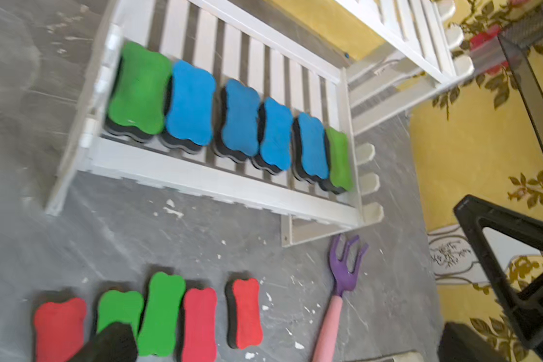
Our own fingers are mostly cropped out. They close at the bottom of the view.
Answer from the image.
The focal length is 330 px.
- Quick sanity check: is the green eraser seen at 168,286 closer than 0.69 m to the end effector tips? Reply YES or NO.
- YES.
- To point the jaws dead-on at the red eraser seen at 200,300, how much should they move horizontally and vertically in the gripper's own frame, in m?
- The in-plane displacement from the gripper axis to the red eraser seen at 200,300 amounts to 0.089 m to the left and 0.203 m down.
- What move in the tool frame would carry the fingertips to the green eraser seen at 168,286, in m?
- The TCP reaches the green eraser seen at 168,286 after a tool-frame translation of 0.119 m to the left, 0.179 m down and 0.185 m forward.
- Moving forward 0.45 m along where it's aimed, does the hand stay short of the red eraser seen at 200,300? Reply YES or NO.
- NO.
